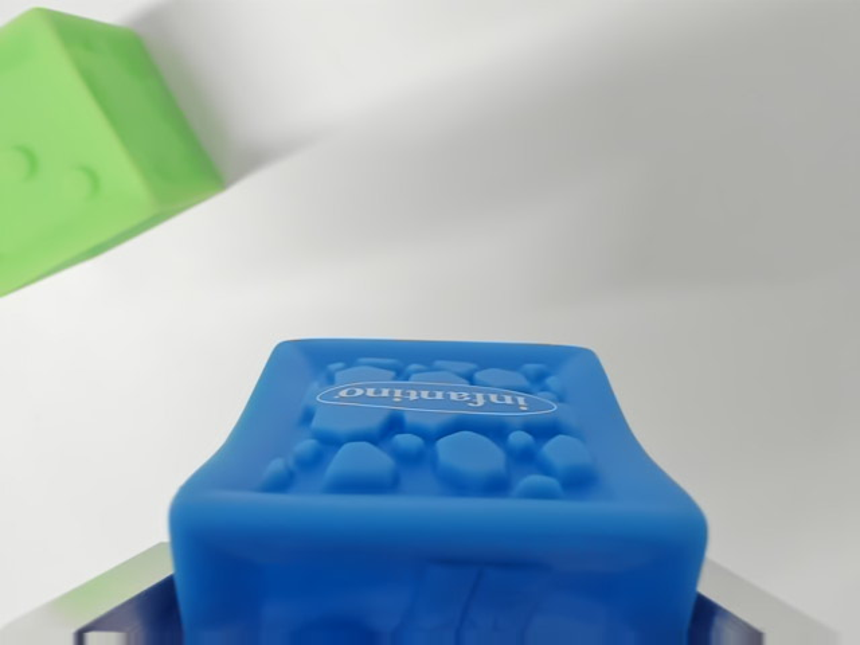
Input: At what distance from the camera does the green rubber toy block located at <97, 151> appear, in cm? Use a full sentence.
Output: The distance from the camera to the green rubber toy block located at <97, 151> is 17.1 centimetres.
